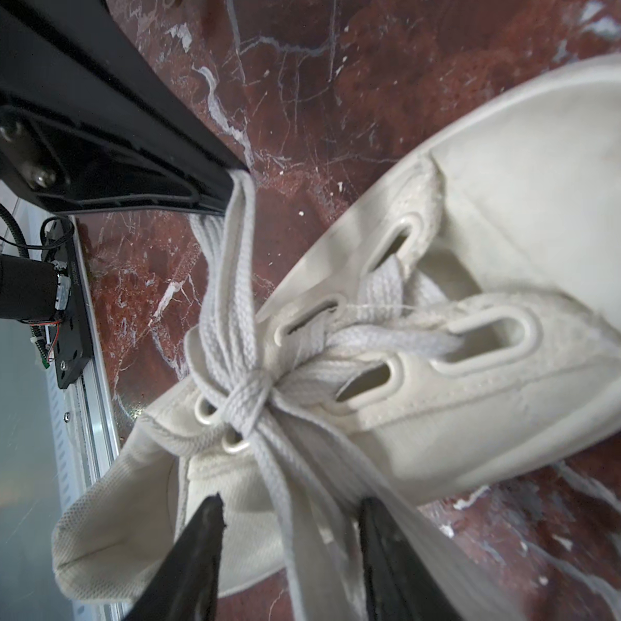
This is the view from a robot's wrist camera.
- Align with the shoe: left or right?
- Right
- How far does the knot seen at [242, 408] sit from the gripper fingertips? Report lengths in centimetres.
- 3.0 cm
- How far forward until the jaws are level with the shoe? Report lengths in centimetres.
- 1.0 cm
